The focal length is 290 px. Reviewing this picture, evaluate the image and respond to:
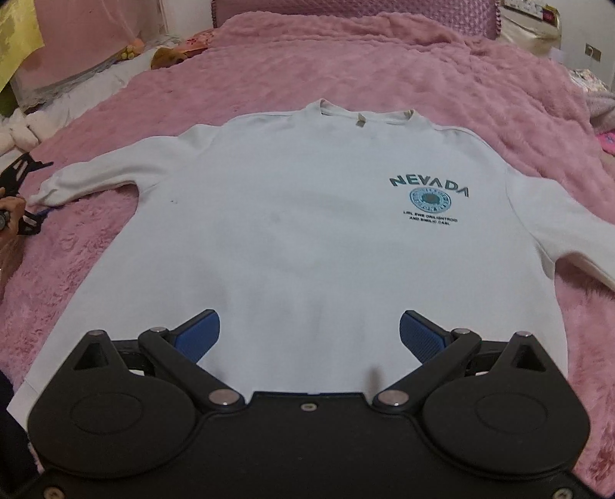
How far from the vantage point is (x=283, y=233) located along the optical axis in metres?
0.28

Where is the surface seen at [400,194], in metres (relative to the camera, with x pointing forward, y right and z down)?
(0.304, 0.099, -0.062)

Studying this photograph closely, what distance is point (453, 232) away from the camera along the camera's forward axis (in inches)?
10.09

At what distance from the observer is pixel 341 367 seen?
0.17 meters

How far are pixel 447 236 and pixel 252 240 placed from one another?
19.0 cm

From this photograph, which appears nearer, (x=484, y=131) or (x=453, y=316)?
(x=453, y=316)

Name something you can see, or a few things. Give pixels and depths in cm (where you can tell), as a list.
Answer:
- white sweatshirt (307, 214): 29.6 cm
- pink fluffy blanket (346, 65)
- pink headboard (346, 12)

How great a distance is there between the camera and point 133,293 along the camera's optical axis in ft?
0.82

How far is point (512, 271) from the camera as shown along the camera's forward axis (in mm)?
213

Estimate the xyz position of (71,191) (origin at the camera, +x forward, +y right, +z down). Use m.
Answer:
(0.388, -0.451, -0.109)

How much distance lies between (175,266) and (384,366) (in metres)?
0.22

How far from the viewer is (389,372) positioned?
16.9 centimetres

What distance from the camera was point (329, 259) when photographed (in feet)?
0.82

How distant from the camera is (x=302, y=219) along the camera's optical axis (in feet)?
0.95

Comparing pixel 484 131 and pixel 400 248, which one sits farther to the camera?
pixel 484 131

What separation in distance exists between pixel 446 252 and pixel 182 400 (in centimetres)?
24.2

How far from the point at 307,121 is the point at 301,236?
26.7 centimetres

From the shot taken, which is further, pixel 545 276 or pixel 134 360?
pixel 545 276
